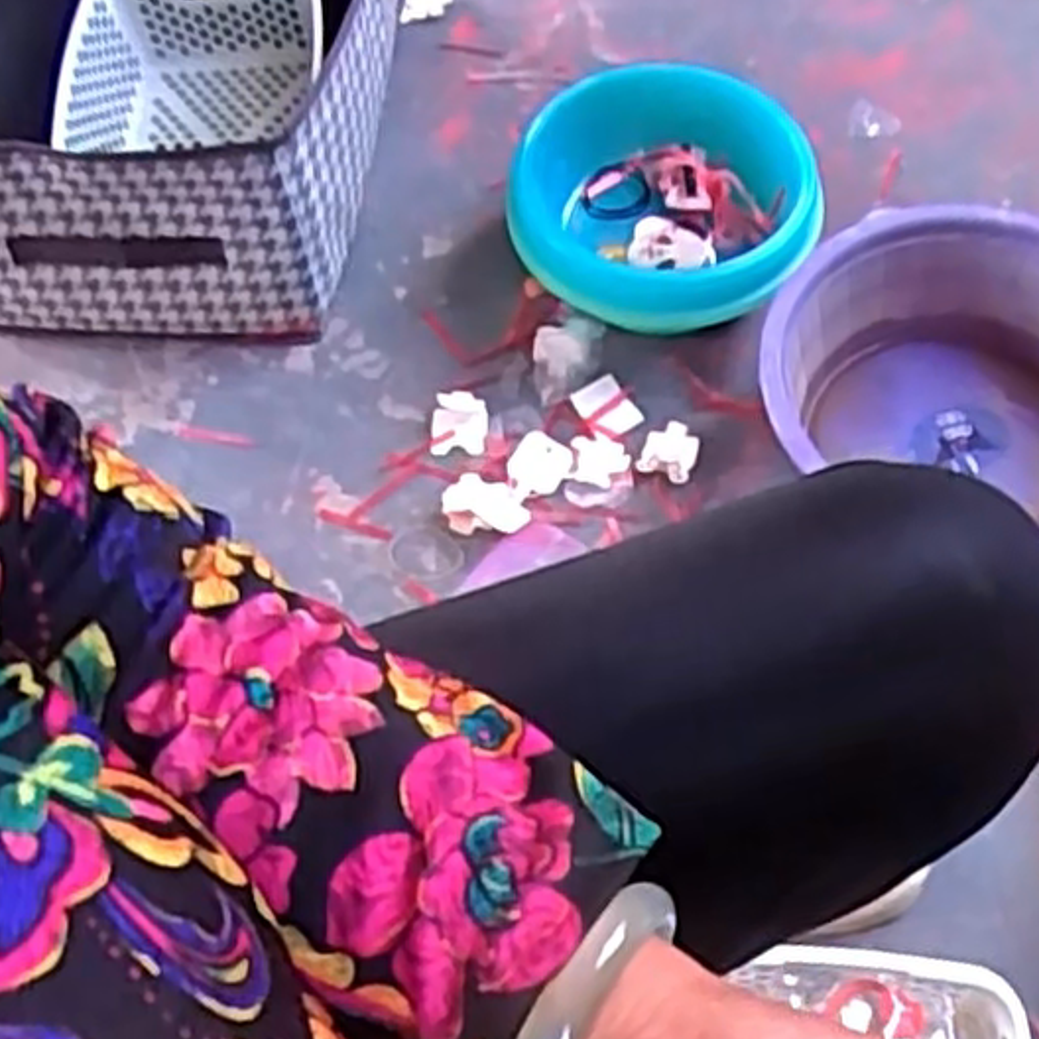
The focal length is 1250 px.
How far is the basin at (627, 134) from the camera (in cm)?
96.6
